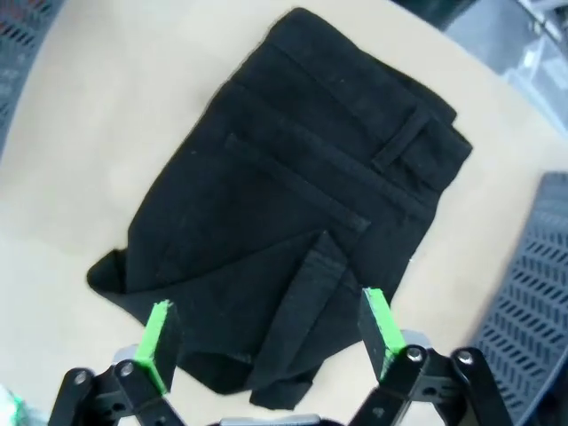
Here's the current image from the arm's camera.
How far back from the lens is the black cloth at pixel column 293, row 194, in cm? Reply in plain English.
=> From the lens, the black cloth at pixel column 293, row 194 is about 23.4 cm away.
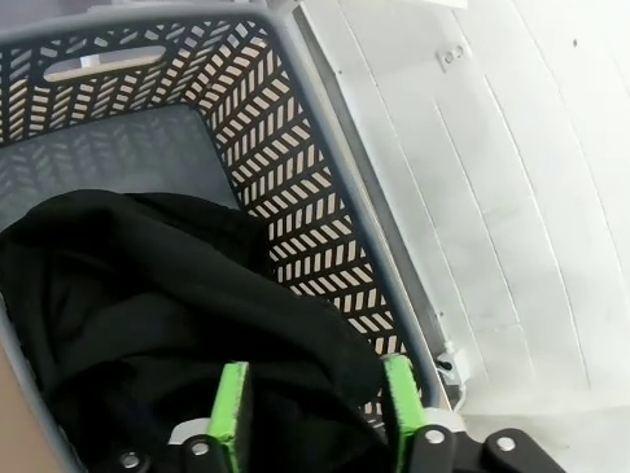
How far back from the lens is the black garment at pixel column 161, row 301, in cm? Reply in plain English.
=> From the lens, the black garment at pixel column 161, row 301 is about 17.5 cm away.
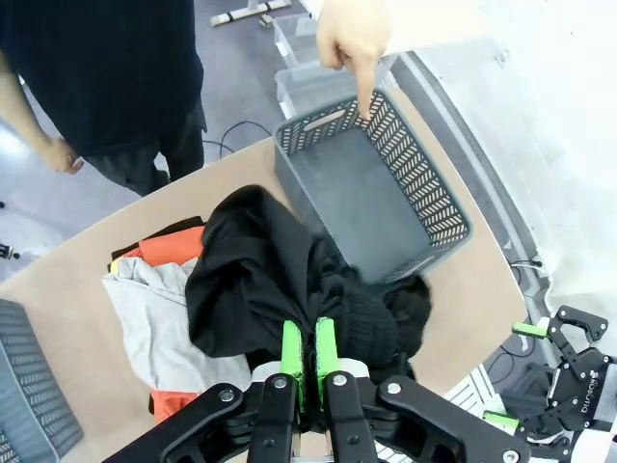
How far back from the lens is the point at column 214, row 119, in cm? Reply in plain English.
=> From the lens, the point at column 214, row 119 is about 158.5 cm away.
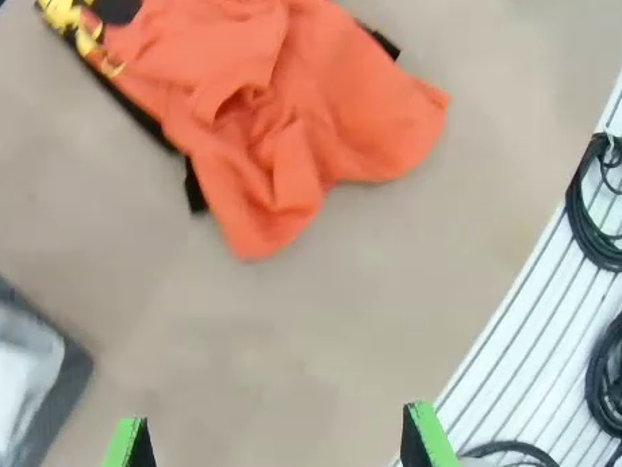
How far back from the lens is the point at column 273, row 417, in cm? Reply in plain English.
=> From the lens, the point at column 273, row 417 is about 40.2 cm away.
